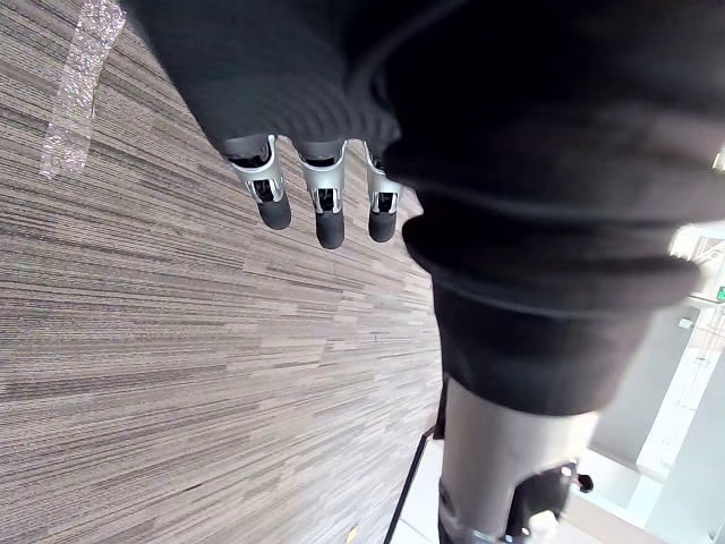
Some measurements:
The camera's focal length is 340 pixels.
[request] How far off is the surface at (31, 414) from the surface at (126, 482)? No need to be exact.
[reply] Looks like 0.32 metres.
[request] please estimate depth for the surface at (158, 483)
No need to be exact.
[reply] Looks like 0.90 metres.
[request] Calculate the distance from the surface at (359, 299) to the surface at (158, 483). No need to be exact.
[reply] Roughly 0.86 metres.
[request] For this image, determine the depth of the surface at (31, 414). No need to be exact.
[reply] I'd estimate 0.61 metres.
[request] Distance from camera to the surface at (306, 288): does it exceed 2 metres?
[reply] nope
[request] does the camera sit more than 0.09 metres from the surface at (531, 298)
[reply] nope
[request] What's the depth to the surface at (239, 487)? No need to be exact.
[reply] It's roughly 1.21 metres from the lens.
[request] Taking 2 metres as the threshold, is the surface at (126, 482) beyond it from the camera?
[reply] nope
